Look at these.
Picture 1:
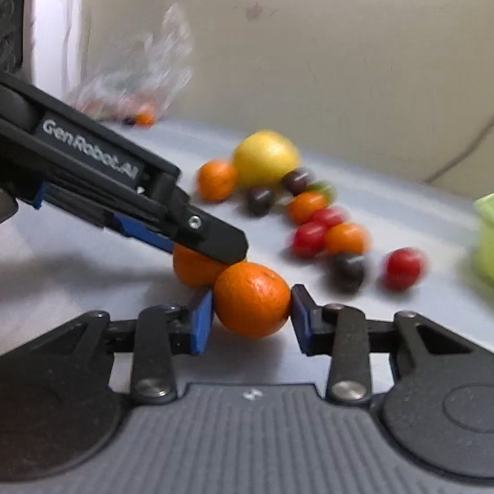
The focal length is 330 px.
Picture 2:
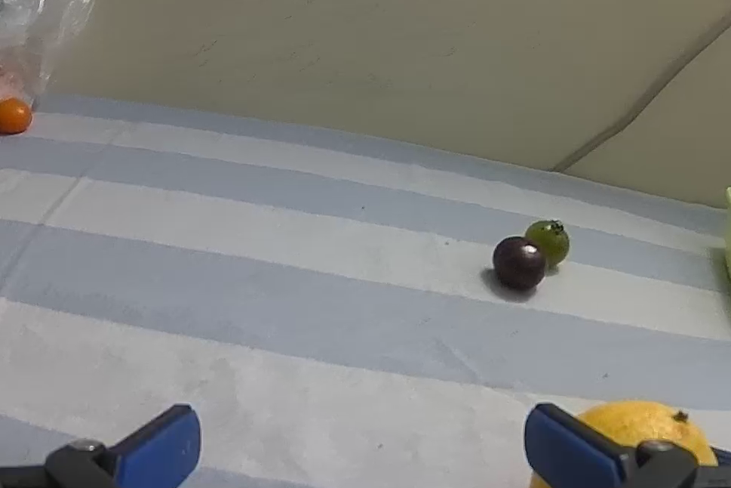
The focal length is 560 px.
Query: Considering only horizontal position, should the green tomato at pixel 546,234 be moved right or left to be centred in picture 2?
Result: left
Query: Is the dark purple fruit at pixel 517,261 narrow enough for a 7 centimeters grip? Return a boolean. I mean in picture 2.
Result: true
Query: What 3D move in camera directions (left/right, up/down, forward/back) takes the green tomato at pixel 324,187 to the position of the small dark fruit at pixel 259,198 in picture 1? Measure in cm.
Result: left 6.0, down 1.0 and back 1.8
